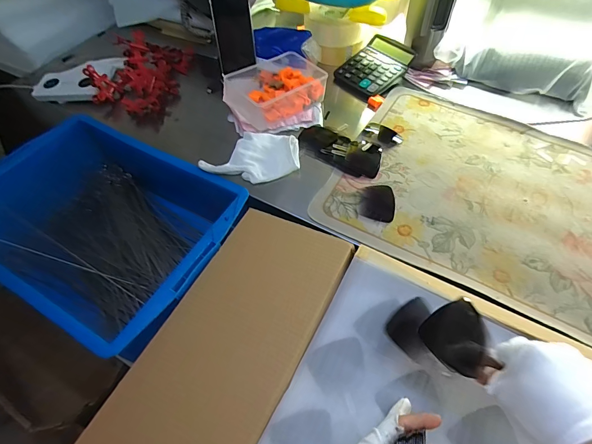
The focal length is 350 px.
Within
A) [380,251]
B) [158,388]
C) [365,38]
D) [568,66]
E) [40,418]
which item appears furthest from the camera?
[40,418]

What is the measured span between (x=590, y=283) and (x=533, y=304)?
0.094m

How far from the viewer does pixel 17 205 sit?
707mm

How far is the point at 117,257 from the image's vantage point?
66.3 cm

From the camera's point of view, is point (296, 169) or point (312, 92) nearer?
point (296, 169)

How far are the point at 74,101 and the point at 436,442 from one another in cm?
88.7

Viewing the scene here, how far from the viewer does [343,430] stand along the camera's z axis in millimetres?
392

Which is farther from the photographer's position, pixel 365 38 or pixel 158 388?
pixel 365 38

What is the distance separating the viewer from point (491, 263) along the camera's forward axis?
0.484 m

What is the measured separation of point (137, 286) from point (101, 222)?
7.29 inches

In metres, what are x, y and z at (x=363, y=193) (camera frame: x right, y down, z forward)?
(0.113, -0.046, 0.565)

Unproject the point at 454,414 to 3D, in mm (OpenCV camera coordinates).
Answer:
(184, 223, 394)

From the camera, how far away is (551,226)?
51.7cm

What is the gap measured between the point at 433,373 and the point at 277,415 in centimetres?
19.3

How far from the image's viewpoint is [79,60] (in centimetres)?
89.4

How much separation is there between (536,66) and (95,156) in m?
0.918

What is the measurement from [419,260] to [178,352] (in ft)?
1.155

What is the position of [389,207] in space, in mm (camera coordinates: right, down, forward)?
(149, -23, 544)

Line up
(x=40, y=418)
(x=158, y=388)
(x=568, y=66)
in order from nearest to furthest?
(x=158, y=388) < (x=568, y=66) < (x=40, y=418)

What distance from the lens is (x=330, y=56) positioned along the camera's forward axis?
2.699 ft

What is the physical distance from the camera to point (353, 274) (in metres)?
0.473

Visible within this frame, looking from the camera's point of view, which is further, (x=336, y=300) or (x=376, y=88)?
(x=376, y=88)

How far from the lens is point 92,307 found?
23.42 inches
